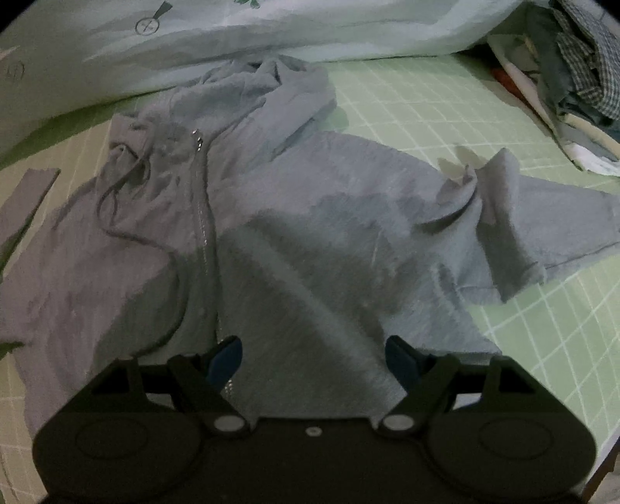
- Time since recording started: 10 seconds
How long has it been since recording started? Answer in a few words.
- 10 seconds
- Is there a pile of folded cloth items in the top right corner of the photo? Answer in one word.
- Yes
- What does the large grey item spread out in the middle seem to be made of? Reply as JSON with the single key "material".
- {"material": "fabric"}
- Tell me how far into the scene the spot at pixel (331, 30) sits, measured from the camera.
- 280 millimeters
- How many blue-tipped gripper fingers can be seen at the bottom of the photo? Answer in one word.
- Two
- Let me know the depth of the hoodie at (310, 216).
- 200 millimeters
